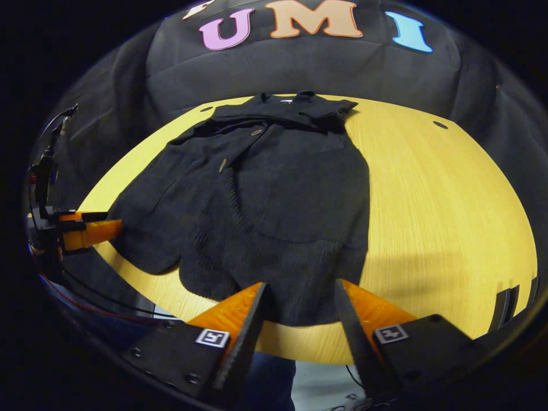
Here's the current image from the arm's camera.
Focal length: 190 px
Which is closer to where the photo was taken from, the point at 310,258 or the point at 302,214?
Going with the point at 310,258.

Estimate the distance from the camera to the point at 395,185. (in centimetres)
That's 18.8 cm.

What's the distance from my viewpoint to the point at 218,154, in centimetres?
Estimated at 28.6 cm.

What depth would a depth sensor at the camera report for the point at 278,318, in centimetres?
The point at 278,318 sits about 11.2 cm away.

